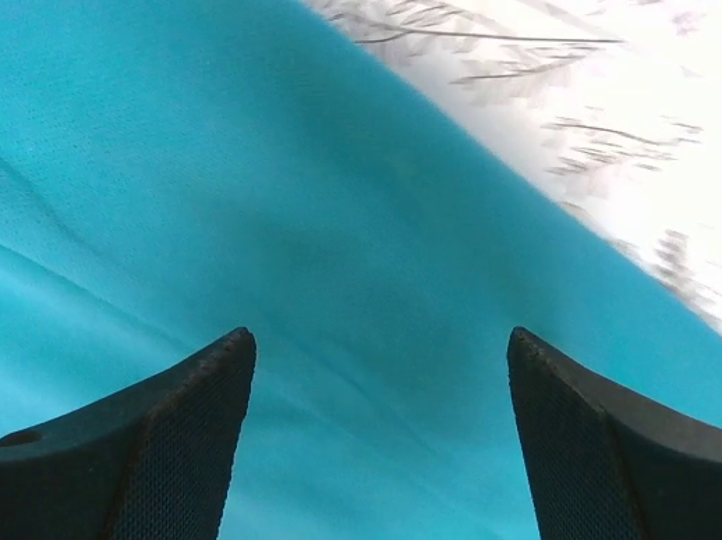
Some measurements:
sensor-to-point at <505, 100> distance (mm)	157
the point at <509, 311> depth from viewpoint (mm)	173
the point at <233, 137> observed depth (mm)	165
